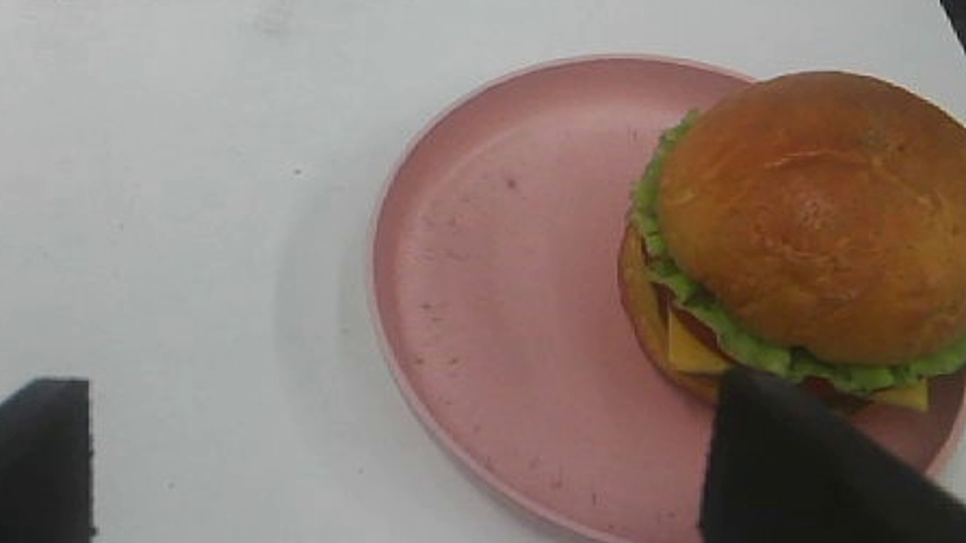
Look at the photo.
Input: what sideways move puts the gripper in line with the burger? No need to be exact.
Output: right: 12 cm
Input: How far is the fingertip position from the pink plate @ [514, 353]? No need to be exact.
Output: ~27 cm
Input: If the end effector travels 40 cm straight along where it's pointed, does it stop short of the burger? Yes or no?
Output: no
